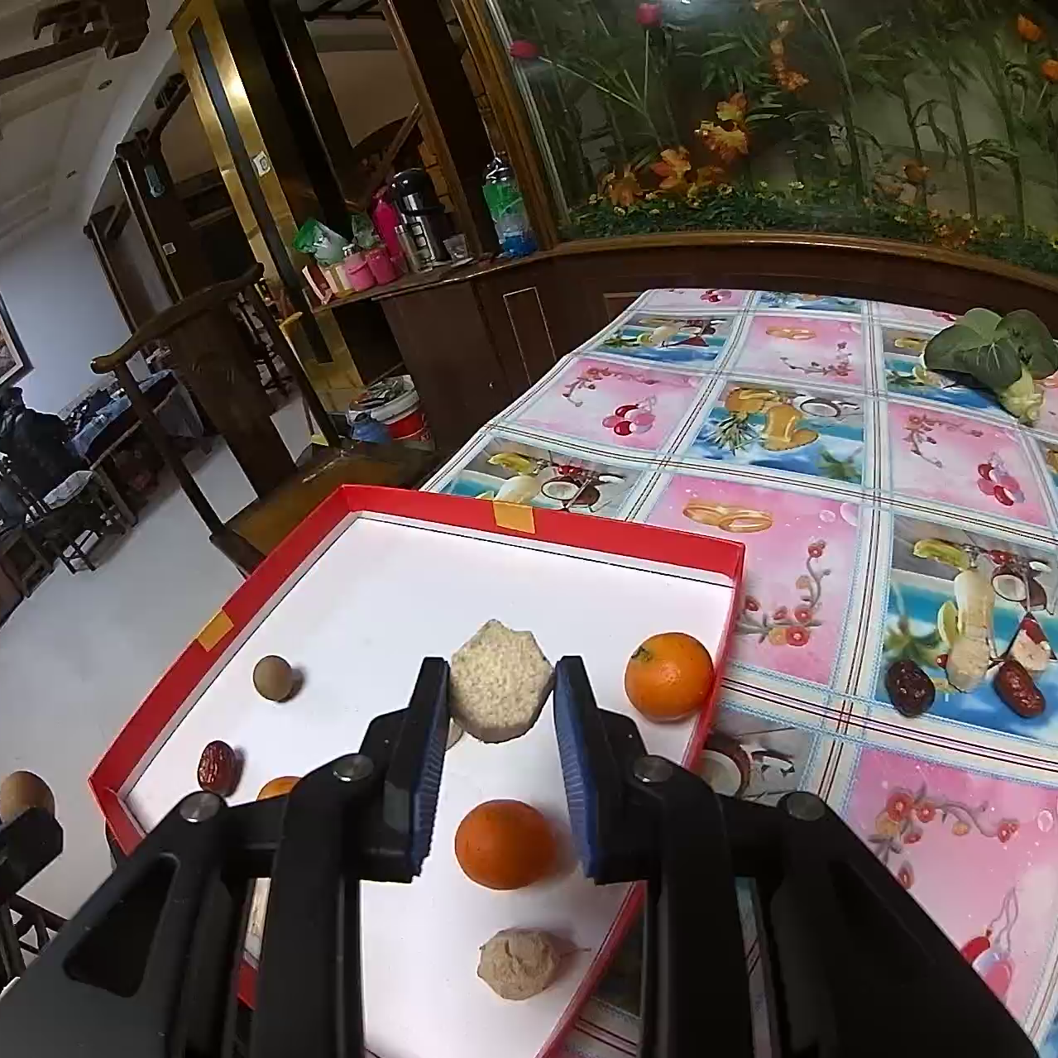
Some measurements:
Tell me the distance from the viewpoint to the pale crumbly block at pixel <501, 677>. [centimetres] That's 11.5 cm.
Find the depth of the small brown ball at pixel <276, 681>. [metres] Depth: 0.233 m.
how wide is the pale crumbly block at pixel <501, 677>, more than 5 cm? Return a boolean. False
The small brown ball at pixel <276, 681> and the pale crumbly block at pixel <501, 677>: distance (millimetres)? Close to 167 mm.
